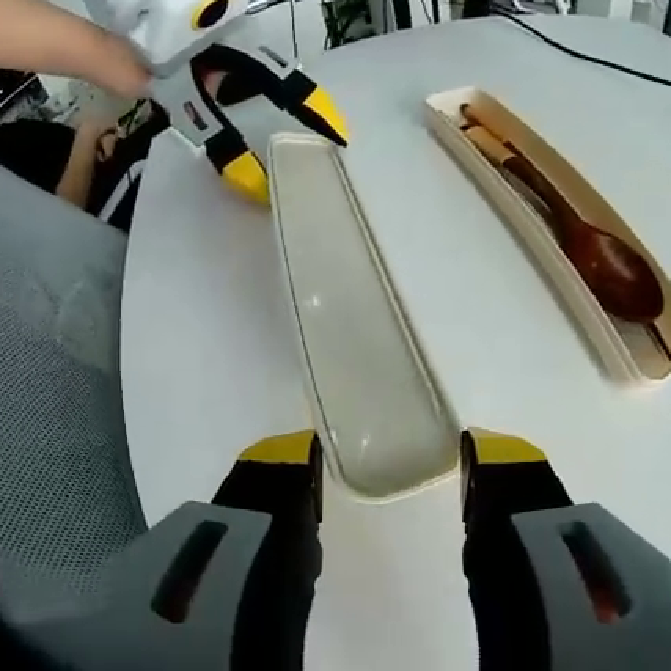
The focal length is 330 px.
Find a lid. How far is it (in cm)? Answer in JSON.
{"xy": [352, 311], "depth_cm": 16.1}
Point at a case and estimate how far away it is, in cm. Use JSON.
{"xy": [557, 217], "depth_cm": 16.9}
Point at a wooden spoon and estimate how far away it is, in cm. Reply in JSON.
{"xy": [596, 252], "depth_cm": 14.3}
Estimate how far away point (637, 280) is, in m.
0.13
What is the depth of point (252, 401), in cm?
15.4
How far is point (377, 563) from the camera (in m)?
0.11
